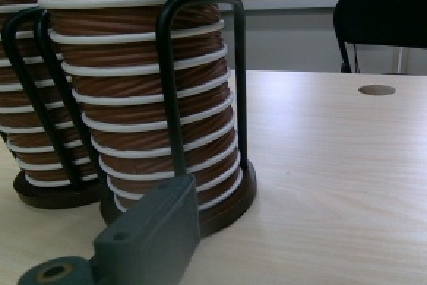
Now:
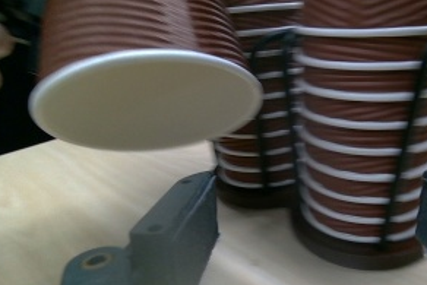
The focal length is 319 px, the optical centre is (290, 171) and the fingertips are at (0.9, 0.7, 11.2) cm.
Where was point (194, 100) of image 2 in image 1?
out of view
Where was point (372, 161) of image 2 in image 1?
[148, 136]
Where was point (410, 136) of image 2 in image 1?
[177, 108]
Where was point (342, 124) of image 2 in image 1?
[109, 103]
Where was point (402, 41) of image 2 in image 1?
[137, 12]
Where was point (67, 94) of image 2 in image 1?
out of view
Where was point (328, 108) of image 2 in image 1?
[92, 88]
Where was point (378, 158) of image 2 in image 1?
[152, 133]
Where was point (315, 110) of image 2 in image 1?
[82, 91]
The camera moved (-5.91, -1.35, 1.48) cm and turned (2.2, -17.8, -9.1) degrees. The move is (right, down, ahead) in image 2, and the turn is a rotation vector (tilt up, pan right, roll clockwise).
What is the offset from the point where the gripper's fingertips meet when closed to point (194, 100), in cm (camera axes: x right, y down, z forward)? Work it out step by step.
Match in image 1: out of view, so can't triangulate
Depth by eye ≈ 13.5 cm
Right of the camera = (x - centre x) * depth / focal length = (194 - 290) * 13.5 / 319 = -4.1 cm
Down from the camera = (y - centre y) * depth / focal length = (100 - 171) * 13.5 / 319 = -3.0 cm
Offset = (right, down, depth) - fingertips = (-4.1, -3.0, 13.5) - (0.9, 0.7, 11.2) = (-5.0, -3.7, 2.3) cm
Would the fingertips close on that exact spot? no
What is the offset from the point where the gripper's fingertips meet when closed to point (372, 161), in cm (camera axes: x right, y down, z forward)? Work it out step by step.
Match in image 1: (148, 136)
Lens distortion: small
With the camera's turn undone = (148, 136) rotated by (-2.2, 17.8, 9.1) degrees = (261, 138)
Shift in x = 261 - 372 = -111 px
Pixels from centre = 261 - 290 = -29 px
Depth = (focal length * move right - pixels from centre * move ahead) / shift = (319 * (-5.91) - (-29) * 1.48) / (-111) = (-1885.29 - (-42.92)) / (-111) = -1842.37 / (-111) = 16.6 cm
Right of the camera = (x - centre x) * depth / focal length = (372 - 290) * 16.6 / 319 = 4.3 cm
Down from the camera = (y - centre y) * depth / focal length = (161 - 171) * 16.6 / 319 = -0.5 cm
Offset = (right, down, depth) - fingertips = (4.3, -0.5, 16.6) - (0.9, 0.7, 11.2) = (3.4, -1.2, 5.4) cm
Would the fingertips close on that exact spot? no
